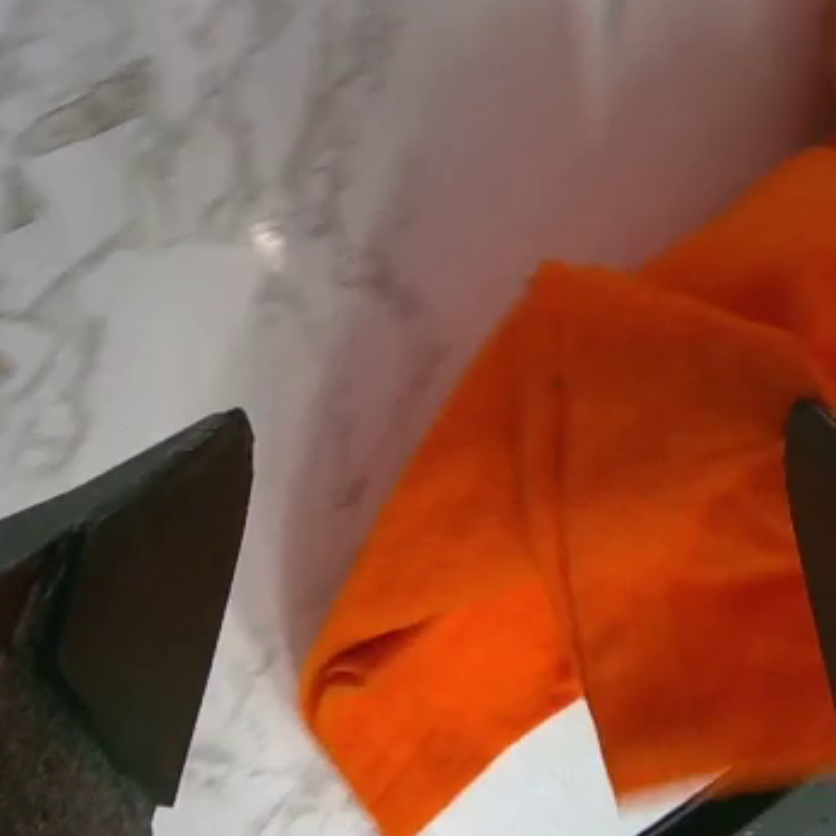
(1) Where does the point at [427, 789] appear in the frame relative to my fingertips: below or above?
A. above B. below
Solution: B.
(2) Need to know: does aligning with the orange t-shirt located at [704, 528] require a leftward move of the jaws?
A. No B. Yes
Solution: A.
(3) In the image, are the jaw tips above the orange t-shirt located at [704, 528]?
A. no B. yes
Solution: B.
